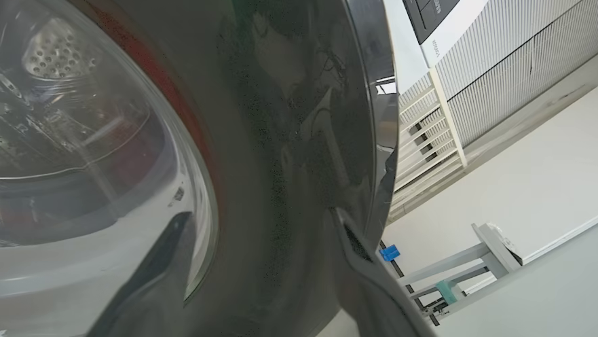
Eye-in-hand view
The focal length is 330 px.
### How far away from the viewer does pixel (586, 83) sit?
212 cm, roughly.

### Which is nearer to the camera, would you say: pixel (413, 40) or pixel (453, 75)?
Pixel (413, 40) is nearer.

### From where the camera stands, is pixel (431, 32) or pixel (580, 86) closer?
Pixel (431, 32), by the look of it.

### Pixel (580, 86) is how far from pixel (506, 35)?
105 cm or so.

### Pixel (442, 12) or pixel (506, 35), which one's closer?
Pixel (442, 12) is the nearer one.

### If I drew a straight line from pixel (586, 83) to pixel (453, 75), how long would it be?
124 cm

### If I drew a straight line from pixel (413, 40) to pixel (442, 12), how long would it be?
My estimate is 3 cm.

